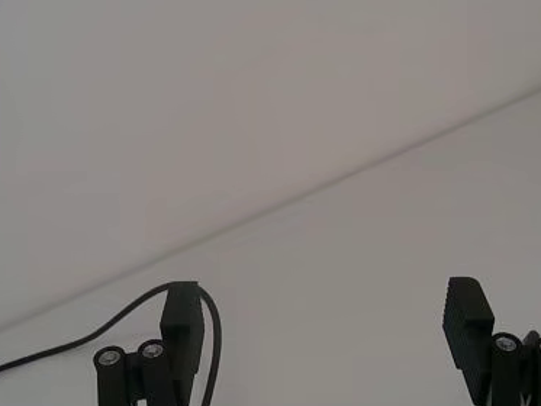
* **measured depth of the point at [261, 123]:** 564 millimetres
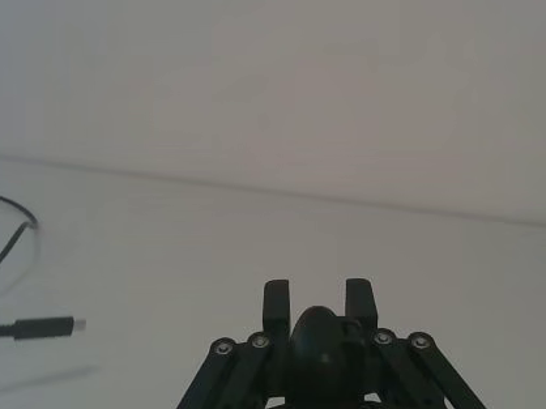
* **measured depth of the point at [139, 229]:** 550 millimetres
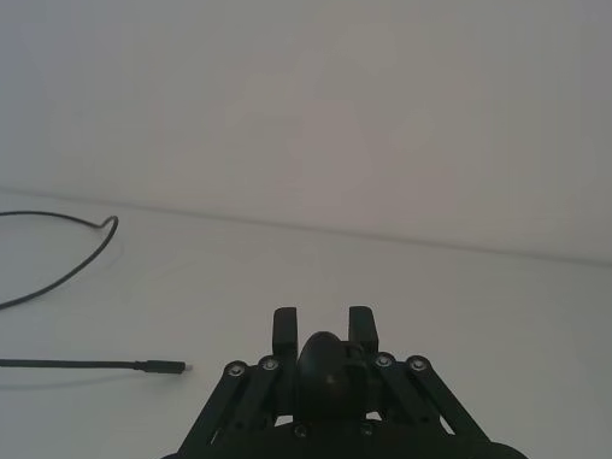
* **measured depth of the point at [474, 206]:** 582 millimetres
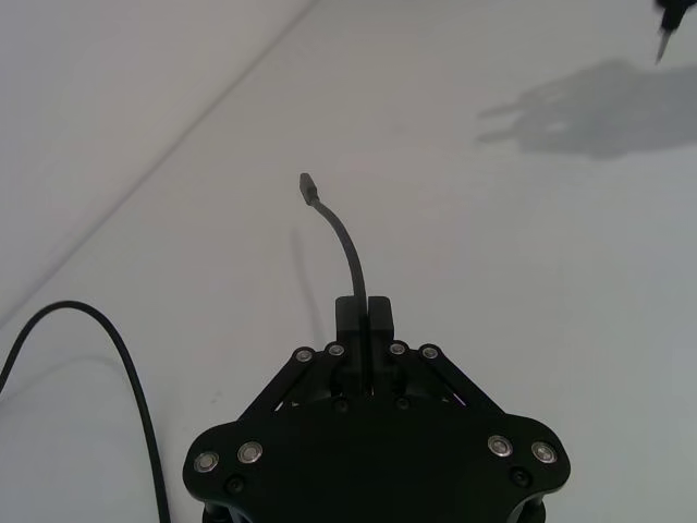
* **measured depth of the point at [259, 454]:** 103 millimetres
